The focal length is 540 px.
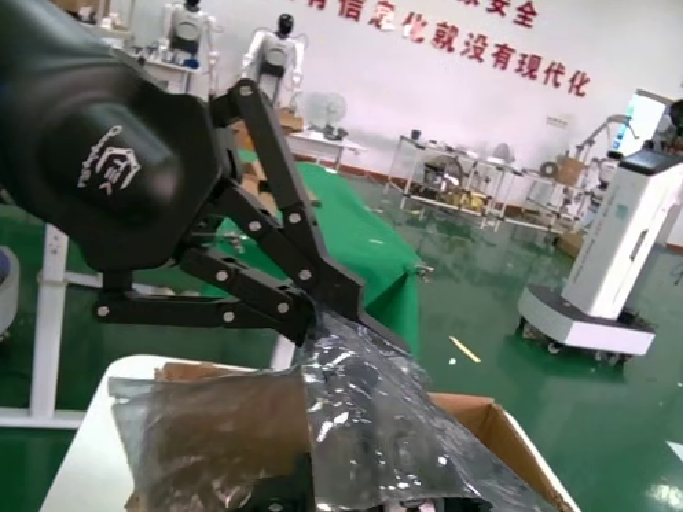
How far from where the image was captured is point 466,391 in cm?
238.5

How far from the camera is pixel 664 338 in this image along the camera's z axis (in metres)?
3.947

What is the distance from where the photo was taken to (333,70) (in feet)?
21.222

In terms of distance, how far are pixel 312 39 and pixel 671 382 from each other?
16.820ft

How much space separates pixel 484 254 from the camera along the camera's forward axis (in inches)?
192.13

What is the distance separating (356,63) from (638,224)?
446.9cm

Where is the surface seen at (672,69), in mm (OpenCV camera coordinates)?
(4422, -2495, 7084)

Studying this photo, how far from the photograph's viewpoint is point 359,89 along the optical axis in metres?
6.583

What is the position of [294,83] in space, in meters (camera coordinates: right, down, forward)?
(-0.498, -1.853, 5.829)

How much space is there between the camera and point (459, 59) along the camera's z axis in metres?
6.700

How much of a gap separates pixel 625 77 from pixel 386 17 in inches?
130.57

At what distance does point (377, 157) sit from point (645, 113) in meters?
3.669

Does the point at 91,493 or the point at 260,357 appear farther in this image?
the point at 260,357

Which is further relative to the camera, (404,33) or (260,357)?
(404,33)

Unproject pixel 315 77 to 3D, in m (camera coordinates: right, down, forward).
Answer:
(-0.307, -2.118, 6.453)

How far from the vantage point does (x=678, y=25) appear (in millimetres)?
6924

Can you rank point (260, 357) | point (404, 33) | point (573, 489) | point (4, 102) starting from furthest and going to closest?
point (404, 33) → point (260, 357) → point (573, 489) → point (4, 102)

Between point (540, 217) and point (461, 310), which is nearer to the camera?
point (461, 310)

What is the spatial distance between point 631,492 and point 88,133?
7.689ft

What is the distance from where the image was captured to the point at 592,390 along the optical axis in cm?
274.2

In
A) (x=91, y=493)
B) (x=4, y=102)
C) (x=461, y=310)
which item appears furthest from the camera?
(x=461, y=310)

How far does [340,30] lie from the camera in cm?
636.5

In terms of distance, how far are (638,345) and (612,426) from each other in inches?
30.01
